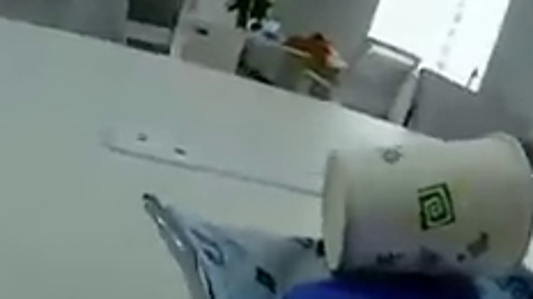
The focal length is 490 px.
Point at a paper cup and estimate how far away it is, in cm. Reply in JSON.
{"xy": [419, 205], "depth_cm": 19.6}
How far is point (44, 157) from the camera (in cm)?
31.2
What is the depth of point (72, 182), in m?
0.29
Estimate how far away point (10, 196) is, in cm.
24.7
